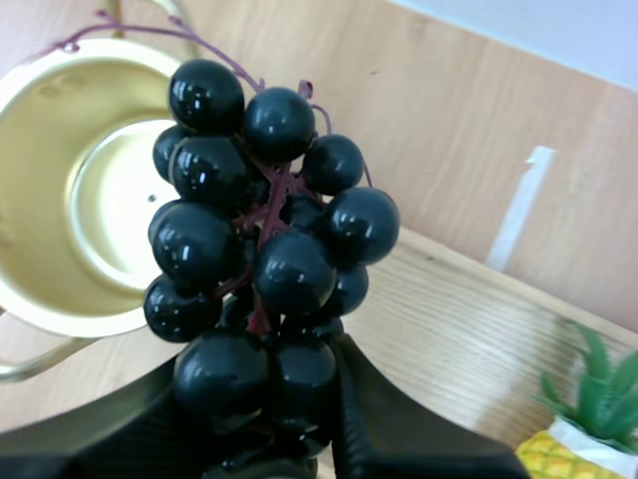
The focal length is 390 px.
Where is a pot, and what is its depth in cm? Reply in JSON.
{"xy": [59, 150], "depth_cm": 25.9}
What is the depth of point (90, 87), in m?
0.229
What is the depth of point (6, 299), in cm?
21.2
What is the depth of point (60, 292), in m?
0.238
